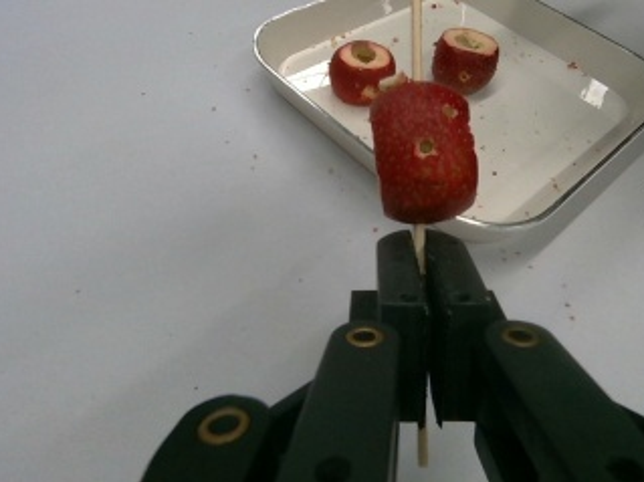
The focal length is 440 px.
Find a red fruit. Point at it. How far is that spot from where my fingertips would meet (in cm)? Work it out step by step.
Where the fingertips would meet: at (411, 267), depth ≈ 11.2 cm
Red fruit: at (426, 160), depth ≈ 7.3 cm
Ahead = object depth - fingertip depth = 7.3 - 11.2 = -3.9 cm
Right of the fingertips ≈ -0.1 cm
Down from the fingertips ≈ -2.0 cm
Total distance = √(ahead² + right² + down²) = √((-3.9)² + (-0.1)² + (-2.0)²) = 4.4 cm
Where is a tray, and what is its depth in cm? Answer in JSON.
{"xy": [568, 105], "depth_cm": 20.9}
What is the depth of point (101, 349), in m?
0.126
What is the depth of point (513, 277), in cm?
15.4
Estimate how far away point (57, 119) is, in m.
0.177
